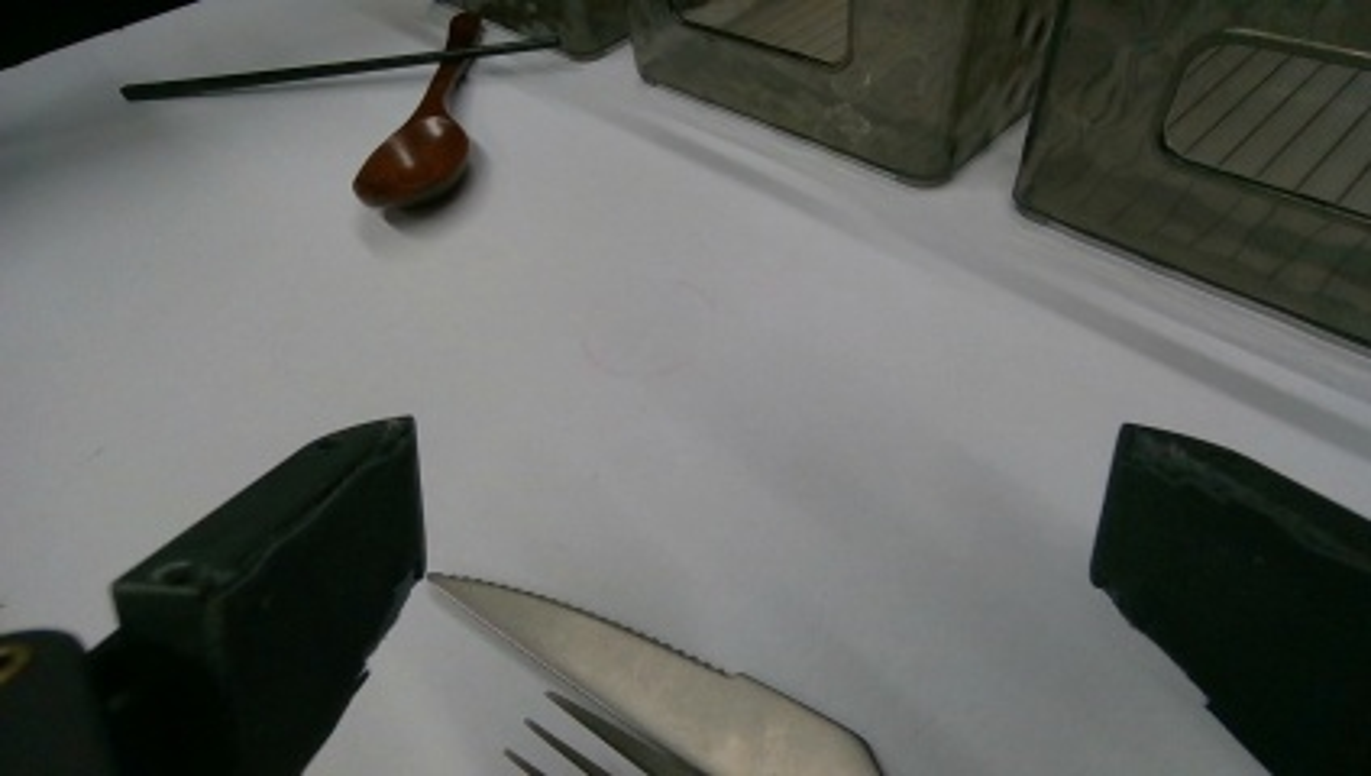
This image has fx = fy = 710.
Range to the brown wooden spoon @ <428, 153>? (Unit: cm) 25.2
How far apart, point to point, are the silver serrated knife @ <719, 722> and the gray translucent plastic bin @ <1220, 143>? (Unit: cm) 22.8
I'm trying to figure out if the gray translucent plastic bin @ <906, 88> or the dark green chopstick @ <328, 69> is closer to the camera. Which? gray translucent plastic bin
